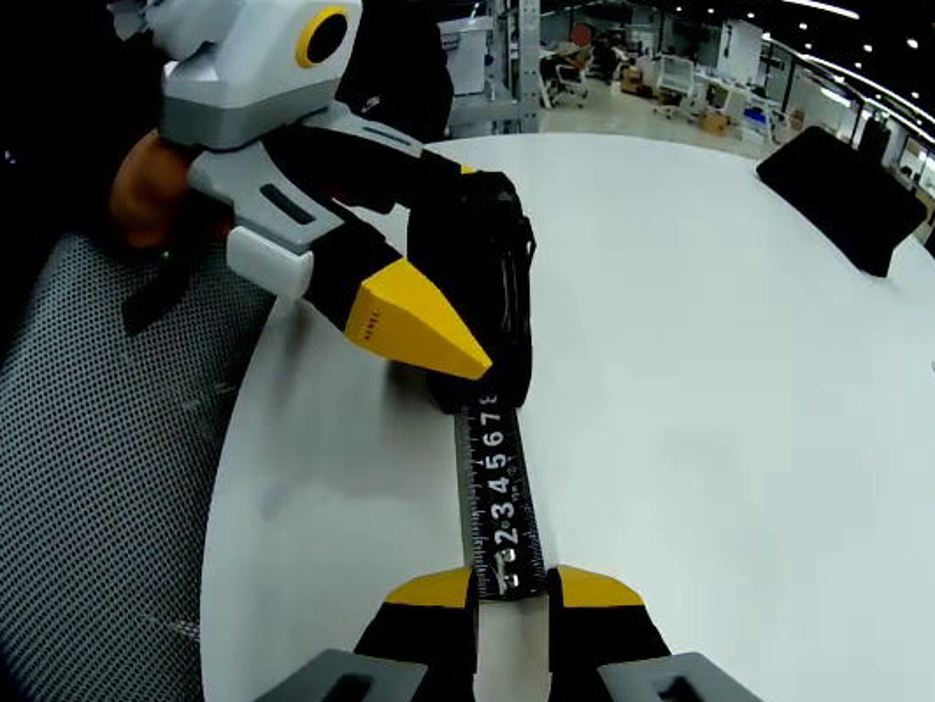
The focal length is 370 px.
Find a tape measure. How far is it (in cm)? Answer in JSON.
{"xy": [507, 562], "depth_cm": 10.9}
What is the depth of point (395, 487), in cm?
14.8
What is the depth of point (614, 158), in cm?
36.3
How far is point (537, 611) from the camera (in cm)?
11.8
